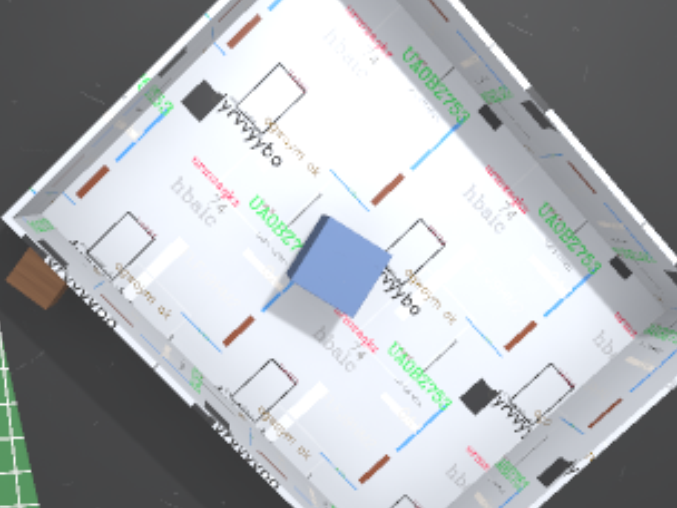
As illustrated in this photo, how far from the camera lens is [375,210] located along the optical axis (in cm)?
45.1

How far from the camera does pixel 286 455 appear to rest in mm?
456

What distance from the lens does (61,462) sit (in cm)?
44.3

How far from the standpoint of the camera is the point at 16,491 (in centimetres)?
44.2

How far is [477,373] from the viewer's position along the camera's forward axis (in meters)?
0.466

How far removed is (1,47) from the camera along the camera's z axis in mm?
423

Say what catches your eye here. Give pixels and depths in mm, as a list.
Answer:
- block (337, 266): 413 mm
- bin (417, 163): 452 mm
- cube (36, 279): 410 mm

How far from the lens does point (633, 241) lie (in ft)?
1.417

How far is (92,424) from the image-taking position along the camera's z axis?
0.444 metres
